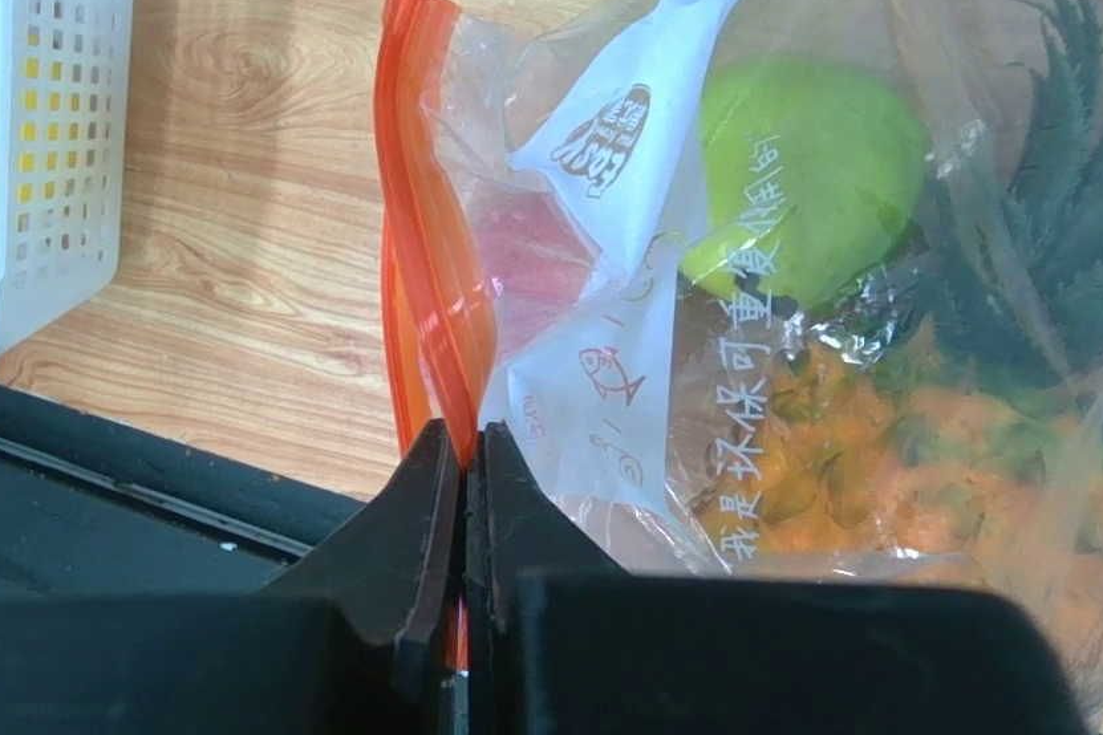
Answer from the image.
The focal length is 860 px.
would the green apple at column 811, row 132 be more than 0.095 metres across No
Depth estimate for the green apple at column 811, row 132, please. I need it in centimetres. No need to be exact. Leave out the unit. 25
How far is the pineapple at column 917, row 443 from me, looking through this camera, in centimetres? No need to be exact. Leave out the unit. 25
